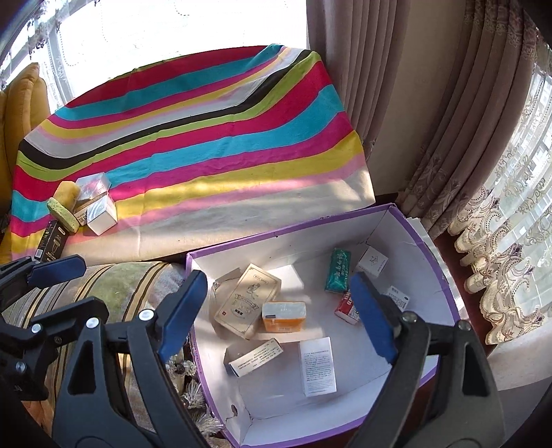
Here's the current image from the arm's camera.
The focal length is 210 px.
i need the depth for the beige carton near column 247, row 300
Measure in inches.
~10.2 inches

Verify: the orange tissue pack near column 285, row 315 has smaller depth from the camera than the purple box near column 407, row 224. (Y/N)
Y

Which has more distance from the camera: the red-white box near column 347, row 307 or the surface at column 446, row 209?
the surface at column 446, row 209

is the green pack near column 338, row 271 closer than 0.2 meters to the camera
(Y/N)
N

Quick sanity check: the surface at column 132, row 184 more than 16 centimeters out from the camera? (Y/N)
Y

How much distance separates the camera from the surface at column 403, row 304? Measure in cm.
~25.7 centimeters

